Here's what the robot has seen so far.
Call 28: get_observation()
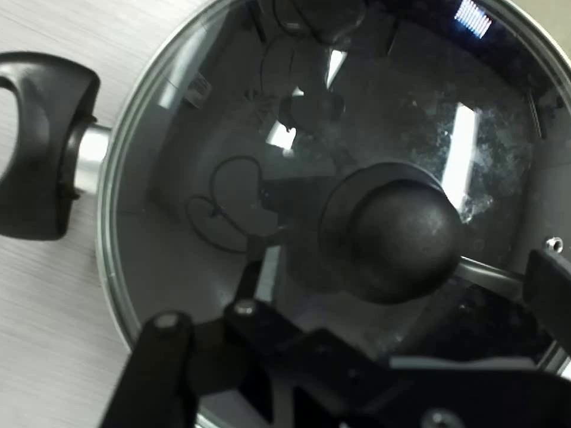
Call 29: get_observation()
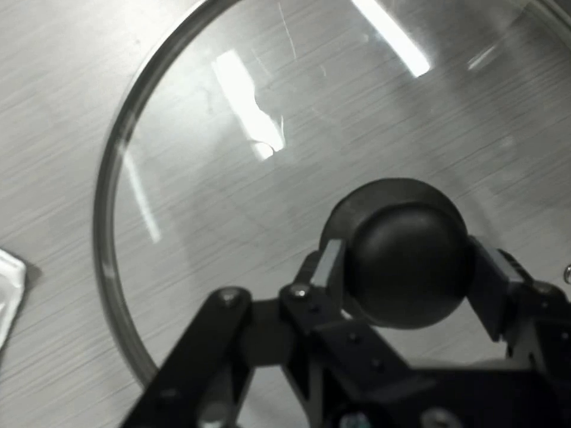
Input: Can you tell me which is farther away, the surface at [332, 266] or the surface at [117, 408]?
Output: the surface at [117, 408]
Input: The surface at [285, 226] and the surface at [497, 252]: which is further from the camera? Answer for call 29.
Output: the surface at [285, 226]
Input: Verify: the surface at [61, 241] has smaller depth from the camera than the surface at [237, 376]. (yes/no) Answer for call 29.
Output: no
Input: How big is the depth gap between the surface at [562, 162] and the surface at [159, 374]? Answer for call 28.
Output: 4.5 inches
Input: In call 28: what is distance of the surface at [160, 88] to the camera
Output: 8.0 inches
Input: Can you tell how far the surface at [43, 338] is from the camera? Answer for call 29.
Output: 11.3 inches
